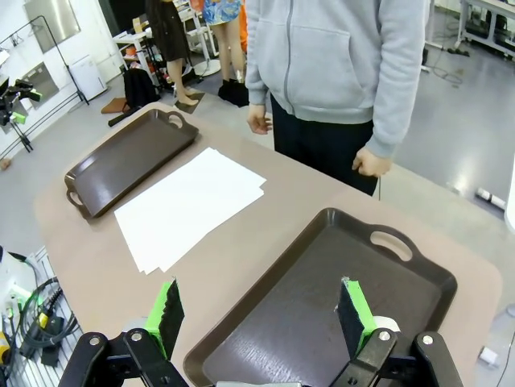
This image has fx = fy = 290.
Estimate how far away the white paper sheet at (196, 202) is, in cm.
66.6
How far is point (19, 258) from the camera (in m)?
0.758
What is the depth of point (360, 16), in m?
0.484
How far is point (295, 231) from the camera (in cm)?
55.3
